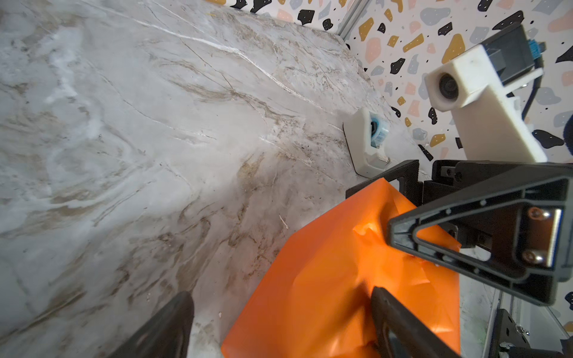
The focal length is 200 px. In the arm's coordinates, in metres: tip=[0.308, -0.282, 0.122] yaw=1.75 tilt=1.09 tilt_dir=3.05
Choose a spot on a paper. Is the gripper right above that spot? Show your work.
Paper: at (326, 294)
Spot straight below the gripper: (227, 308)
Gap right in the image ≈ 0.018 m
Gap up in the image ≈ 0.002 m
Image right, in the arm's axes = (cos(yaw), sin(yaw)) = (cos(1.75), sin(1.75)) = (-0.178, 0.984)
Image up, in the arm's axes = (-sin(yaw), cos(yaw)) = (-0.984, -0.178)
Move = gap right · image right + gap up · image up = 0.018 · (-0.178, 0.984) + 0.002 · (-0.984, -0.178) = (-0.005, 0.017) m
Target = tip + move = (0.308, -0.282) + (-0.005, 0.017) = (0.303, -0.265) m
Distance to move = √((-0.005)² + 0.017²) = 0.018 m
Lined up (within 0.02 m)? 0.018 < 0.02, so yes
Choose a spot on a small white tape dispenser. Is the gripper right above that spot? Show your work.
Small white tape dispenser: at (369, 139)
Spot straight below the gripper: (227, 308)
Gap right in the image ≈ 0.202 m
Gap up in the image ≈ 0.241 m
Image right, in the arm's axes = (cos(yaw), sin(yaw)) = (cos(1.75), sin(1.75)) = (-0.178, 0.984)
Image up, in the arm's axes = (-sin(yaw), cos(yaw)) = (-0.984, -0.178)
Move = gap right · image right + gap up · image up = 0.202 · (-0.178, 0.984) + 0.241 · (-0.984, -0.178) = (-0.273, 0.156) m
Target = tip + move = (0.308, -0.282) + (-0.273, 0.156) = (0.035, -0.126) m
Distance to move = √((-0.273)² + 0.156²) = 0.314 m
Lined up (within 0.02 m)? 0.314 ≥ 0.02, so no
